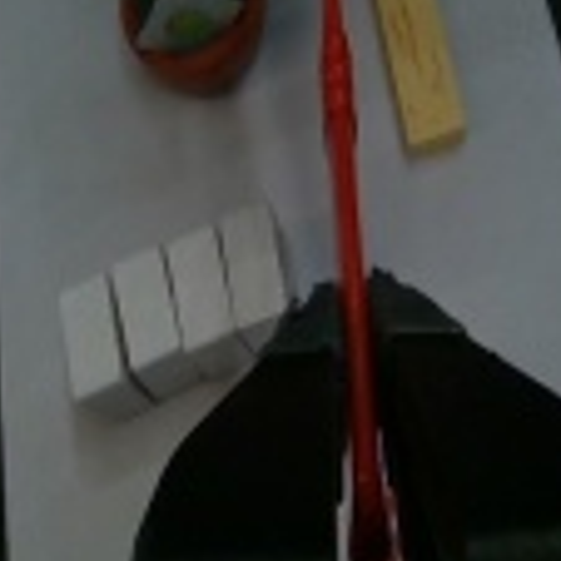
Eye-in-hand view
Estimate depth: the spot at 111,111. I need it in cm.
38.6 centimetres

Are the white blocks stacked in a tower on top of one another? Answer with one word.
No

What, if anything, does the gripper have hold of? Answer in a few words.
A long, thin red stick-like object.

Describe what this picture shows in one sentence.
A black gripper holds a thin red stick-like object above a pale surface with a row of four white blocks, a yellow wooden-looking block and a reddish-brown pot with something green inside.

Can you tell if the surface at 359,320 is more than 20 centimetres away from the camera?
nope

